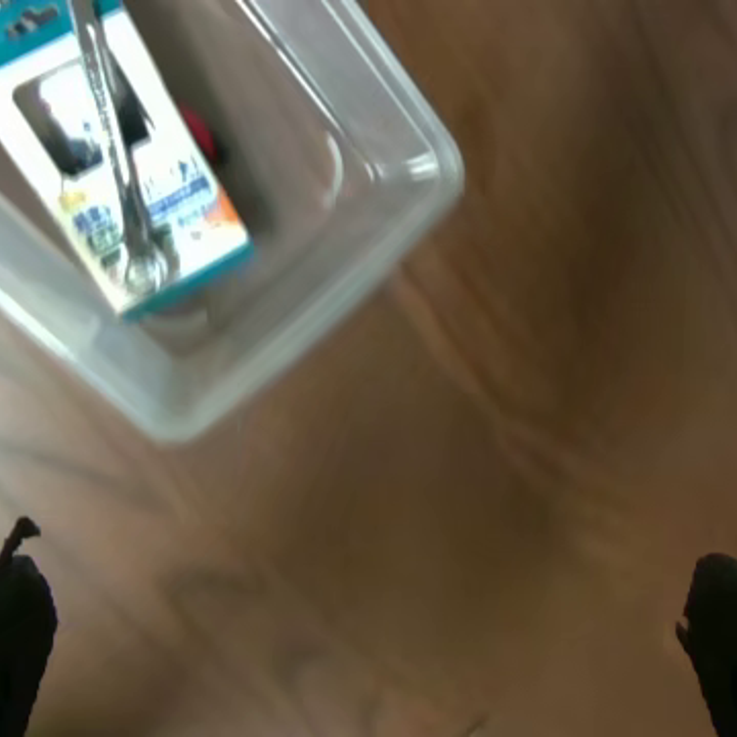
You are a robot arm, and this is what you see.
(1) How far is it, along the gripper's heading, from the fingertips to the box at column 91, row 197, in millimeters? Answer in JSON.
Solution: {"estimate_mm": 243}
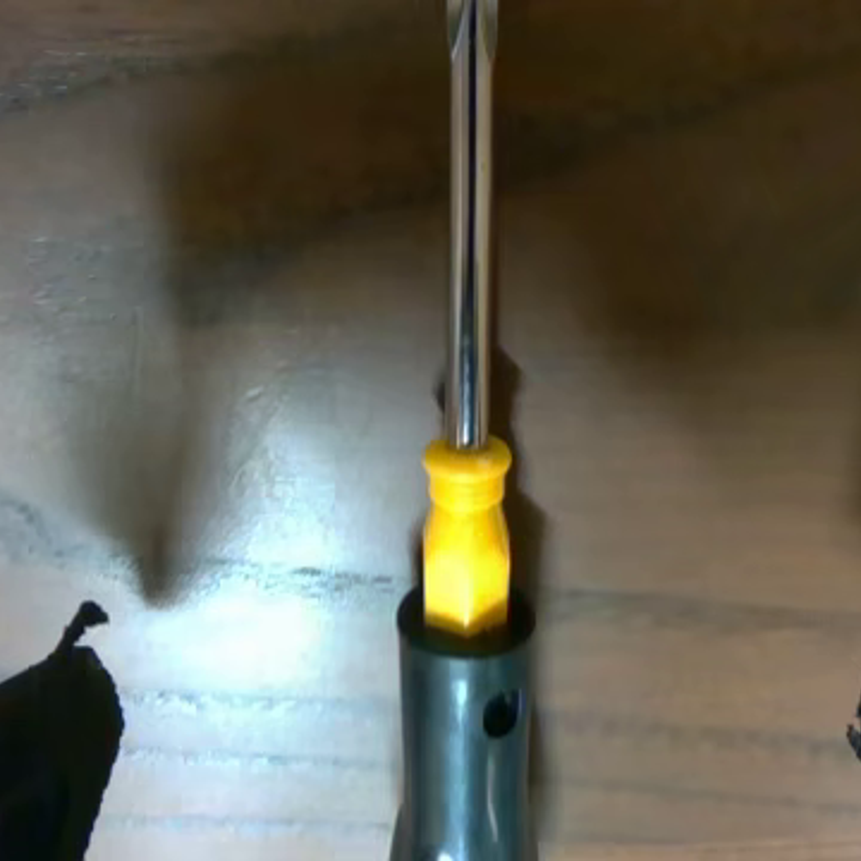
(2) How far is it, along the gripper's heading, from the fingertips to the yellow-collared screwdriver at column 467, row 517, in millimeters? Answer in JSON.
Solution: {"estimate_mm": 7}
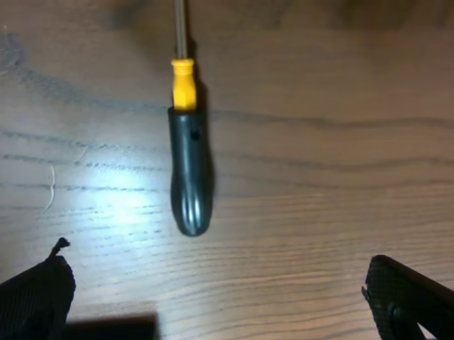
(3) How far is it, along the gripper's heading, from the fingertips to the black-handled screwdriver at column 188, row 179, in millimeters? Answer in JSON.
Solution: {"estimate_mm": 73}
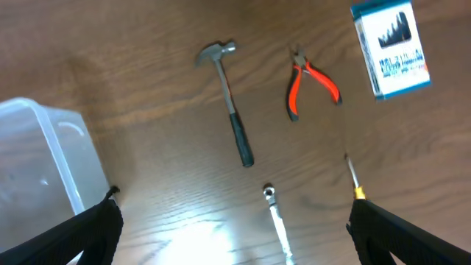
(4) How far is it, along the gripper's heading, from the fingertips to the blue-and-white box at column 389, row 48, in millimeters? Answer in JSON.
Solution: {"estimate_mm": 293}
